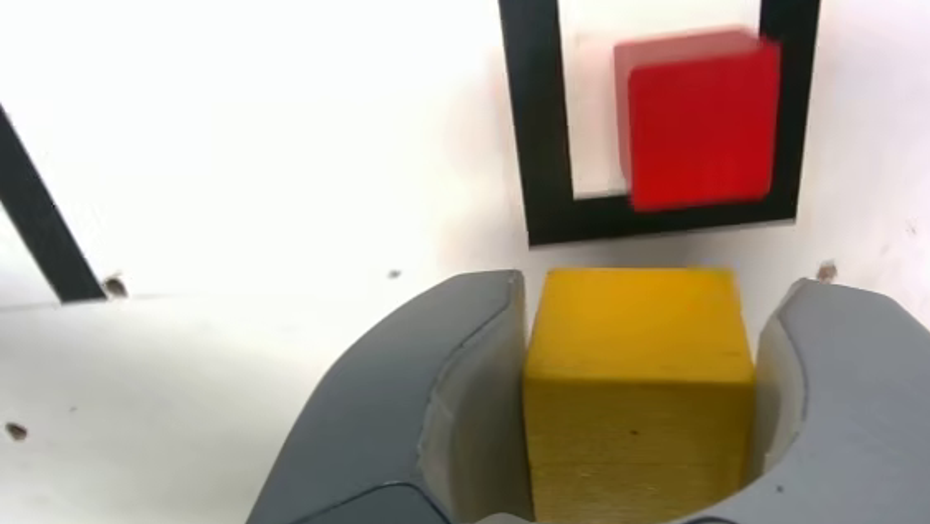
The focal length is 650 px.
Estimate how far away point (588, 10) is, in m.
0.197
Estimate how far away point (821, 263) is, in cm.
24.2
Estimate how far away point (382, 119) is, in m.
0.215
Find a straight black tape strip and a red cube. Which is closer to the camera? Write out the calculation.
Straight black tape strip: at (48, 212), depth ≈ 23.4 cm
Red cube: at (701, 119), depth ≈ 17.7 cm
Compare the depths: 17.7 < 23.4
Closer: red cube
